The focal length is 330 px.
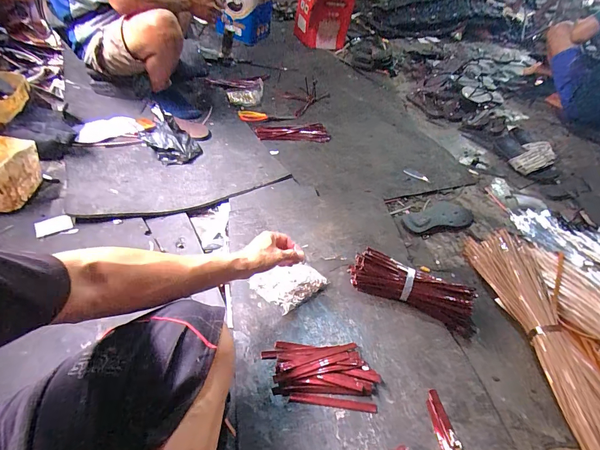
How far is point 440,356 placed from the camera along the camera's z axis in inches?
24.21

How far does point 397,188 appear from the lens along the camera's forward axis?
1.018 m

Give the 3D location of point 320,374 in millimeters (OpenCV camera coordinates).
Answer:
(35, 256, 557)

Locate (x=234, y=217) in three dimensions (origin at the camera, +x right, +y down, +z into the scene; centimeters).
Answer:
(-17.0, -2.0, 84.5)

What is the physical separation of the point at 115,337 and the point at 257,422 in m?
0.264

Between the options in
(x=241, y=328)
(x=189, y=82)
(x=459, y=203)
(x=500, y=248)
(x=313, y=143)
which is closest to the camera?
(x=241, y=328)

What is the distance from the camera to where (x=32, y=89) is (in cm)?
103.6

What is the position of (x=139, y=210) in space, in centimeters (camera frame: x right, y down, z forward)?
(-41.3, -3.8, 83.5)

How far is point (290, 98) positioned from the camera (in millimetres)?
1444

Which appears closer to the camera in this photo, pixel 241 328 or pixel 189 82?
pixel 241 328

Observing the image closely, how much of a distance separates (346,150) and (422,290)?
0.650 m

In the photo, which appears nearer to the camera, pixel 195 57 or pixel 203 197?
pixel 203 197

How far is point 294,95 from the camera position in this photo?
1.439 m

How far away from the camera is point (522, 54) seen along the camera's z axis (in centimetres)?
211.7

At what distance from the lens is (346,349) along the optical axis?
23.24 inches

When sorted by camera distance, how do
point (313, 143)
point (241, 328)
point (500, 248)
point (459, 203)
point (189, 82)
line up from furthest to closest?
point (189, 82) → point (313, 143) → point (459, 203) → point (500, 248) → point (241, 328)

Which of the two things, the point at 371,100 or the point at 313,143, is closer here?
the point at 313,143

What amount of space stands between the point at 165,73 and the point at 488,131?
1.273 meters

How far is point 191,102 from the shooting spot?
4.649 feet

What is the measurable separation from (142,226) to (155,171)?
0.267 metres

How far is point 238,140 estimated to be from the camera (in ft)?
3.825

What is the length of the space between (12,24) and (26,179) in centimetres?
88.6

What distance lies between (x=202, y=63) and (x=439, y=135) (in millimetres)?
1218
